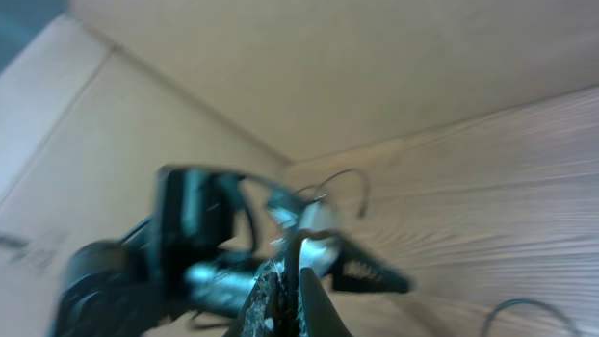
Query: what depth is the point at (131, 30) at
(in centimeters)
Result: Approximately 74.1 cm.
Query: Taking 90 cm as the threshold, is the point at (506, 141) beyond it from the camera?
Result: No
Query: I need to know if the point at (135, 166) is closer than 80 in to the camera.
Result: Yes
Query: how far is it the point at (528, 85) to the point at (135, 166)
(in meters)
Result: I'd say 0.927 m.
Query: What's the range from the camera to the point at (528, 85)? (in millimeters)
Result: Maybe 553 mm.
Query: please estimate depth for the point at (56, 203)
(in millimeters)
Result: 725 mm, roughly.
